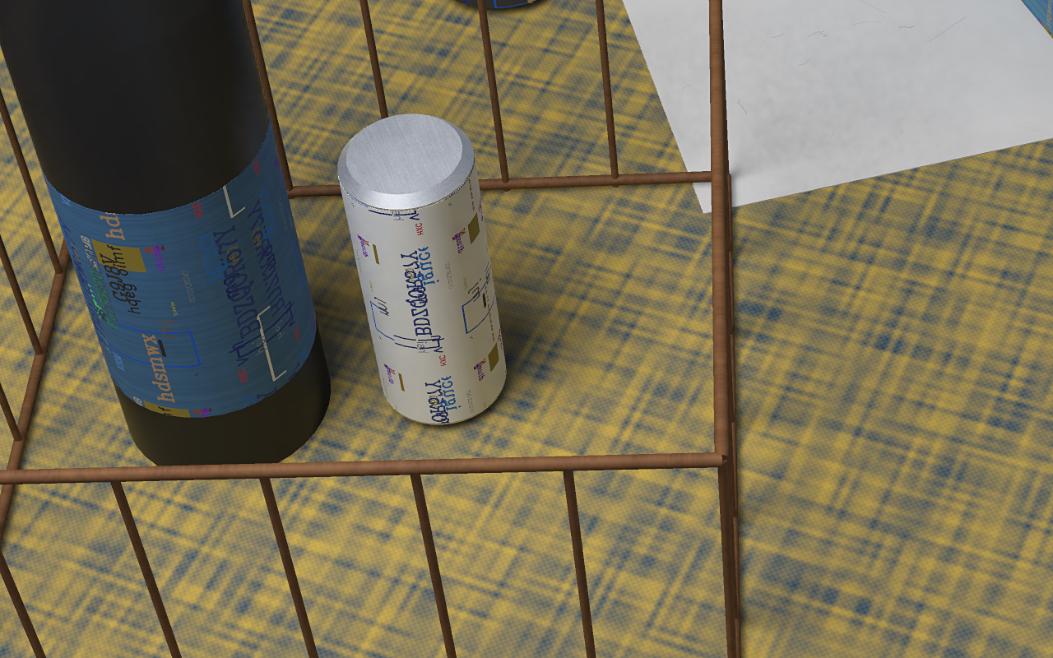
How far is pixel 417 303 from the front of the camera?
931mm

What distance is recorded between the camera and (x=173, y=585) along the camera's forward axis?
947 millimetres

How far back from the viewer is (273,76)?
1.15m

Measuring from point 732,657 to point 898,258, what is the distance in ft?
0.85

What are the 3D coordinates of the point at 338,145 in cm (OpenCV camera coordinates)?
(-8.8, -8.6, 111.4)

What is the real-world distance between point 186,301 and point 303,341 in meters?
0.07

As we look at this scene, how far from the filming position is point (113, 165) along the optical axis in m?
0.85

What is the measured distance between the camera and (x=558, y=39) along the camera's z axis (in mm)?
1151

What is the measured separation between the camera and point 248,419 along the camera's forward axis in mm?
959

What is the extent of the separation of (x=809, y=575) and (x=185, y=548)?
25.1 cm

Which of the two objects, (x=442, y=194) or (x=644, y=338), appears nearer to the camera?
(x=442, y=194)

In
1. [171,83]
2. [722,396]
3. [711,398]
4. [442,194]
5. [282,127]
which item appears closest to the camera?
[722,396]

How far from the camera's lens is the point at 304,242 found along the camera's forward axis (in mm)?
1072

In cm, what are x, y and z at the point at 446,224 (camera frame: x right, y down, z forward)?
(-3.1, -4.0, 90.5)

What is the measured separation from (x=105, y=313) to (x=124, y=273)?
0.114 feet

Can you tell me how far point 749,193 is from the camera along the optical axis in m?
1.07

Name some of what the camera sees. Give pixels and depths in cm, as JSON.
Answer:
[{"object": "can", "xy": [424, 266], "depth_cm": 91.6}]

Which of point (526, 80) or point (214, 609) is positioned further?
point (526, 80)
